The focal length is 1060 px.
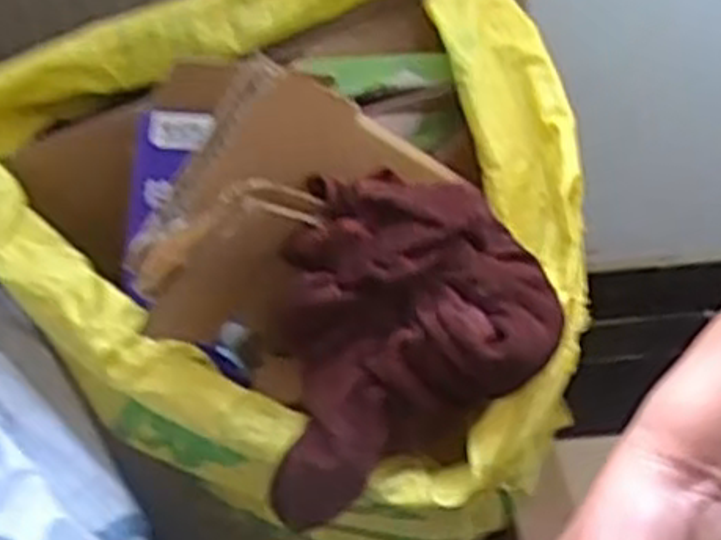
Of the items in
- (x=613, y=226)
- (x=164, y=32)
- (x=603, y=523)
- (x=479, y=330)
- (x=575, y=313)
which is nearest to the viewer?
(x=603, y=523)

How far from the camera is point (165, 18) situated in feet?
2.231

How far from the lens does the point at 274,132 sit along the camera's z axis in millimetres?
565

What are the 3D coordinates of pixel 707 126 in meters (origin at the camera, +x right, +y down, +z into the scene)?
(0.409, -0.169, 1.232)

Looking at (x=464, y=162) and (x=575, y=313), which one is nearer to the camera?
(x=575, y=313)

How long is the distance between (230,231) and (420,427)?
0.468 feet

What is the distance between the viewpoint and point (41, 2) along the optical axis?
0.938 meters

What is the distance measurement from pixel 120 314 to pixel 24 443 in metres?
0.106

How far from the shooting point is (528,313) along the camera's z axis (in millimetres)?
545

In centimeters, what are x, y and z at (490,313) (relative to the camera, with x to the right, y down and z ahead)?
(6.7, 2.2, 54.0)

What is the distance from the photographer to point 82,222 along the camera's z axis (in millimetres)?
718

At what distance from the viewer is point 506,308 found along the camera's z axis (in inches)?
21.31

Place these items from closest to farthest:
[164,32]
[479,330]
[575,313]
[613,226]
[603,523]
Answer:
[603,523], [479,330], [575,313], [164,32], [613,226]

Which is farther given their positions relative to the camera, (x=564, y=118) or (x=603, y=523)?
(x=564, y=118)

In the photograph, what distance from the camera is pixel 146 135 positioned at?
0.648 m

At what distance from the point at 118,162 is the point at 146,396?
0.575 ft

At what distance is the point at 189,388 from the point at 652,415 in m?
0.273

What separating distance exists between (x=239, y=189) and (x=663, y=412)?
0.237 metres

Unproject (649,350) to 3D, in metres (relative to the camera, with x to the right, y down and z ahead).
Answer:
(0.390, 0.109, 1.419)

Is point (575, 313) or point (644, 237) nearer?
point (575, 313)

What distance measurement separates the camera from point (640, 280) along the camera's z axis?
138.8cm

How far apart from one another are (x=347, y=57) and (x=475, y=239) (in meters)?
0.179

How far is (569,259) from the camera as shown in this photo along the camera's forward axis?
609 mm
